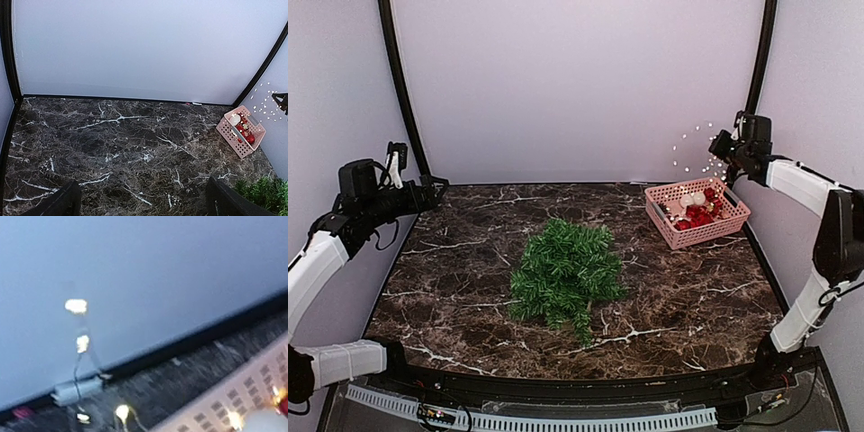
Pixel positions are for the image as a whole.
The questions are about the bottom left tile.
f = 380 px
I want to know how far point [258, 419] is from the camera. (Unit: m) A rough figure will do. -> 0.28 m
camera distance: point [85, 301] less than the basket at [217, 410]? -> no
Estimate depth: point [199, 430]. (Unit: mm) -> 288 mm
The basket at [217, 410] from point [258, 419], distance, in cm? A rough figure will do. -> 3 cm
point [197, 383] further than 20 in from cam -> no
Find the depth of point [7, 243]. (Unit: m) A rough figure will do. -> 0.30 m
